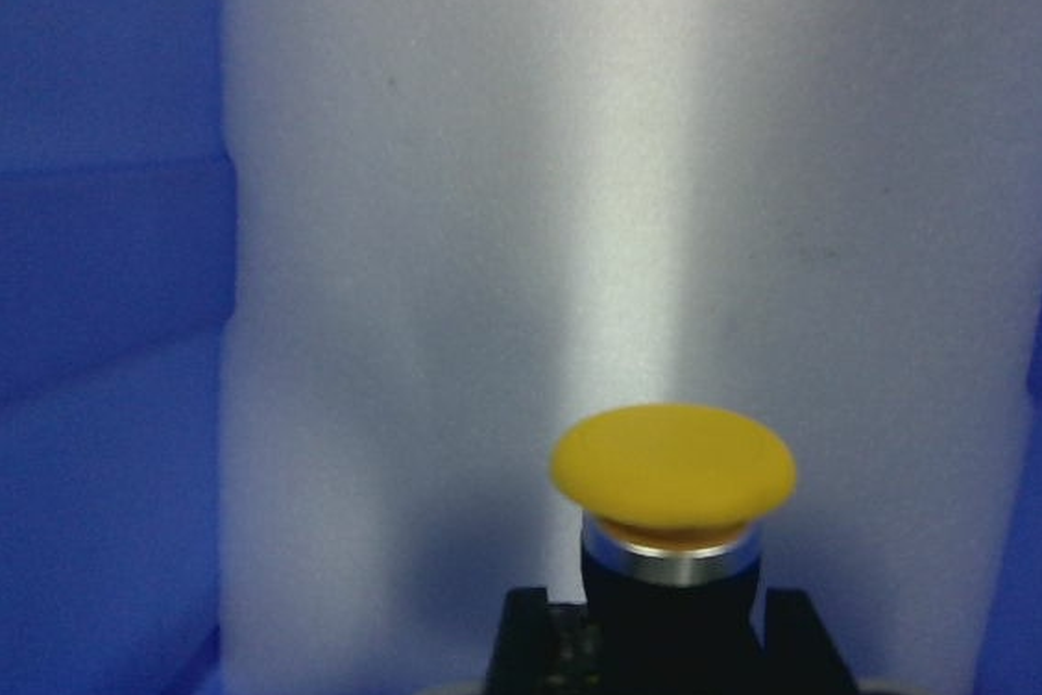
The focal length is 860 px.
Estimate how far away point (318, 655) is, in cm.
19.7
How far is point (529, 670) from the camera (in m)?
0.13
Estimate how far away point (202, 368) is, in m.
0.17
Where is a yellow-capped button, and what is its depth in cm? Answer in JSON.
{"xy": [653, 466], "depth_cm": 14.1}
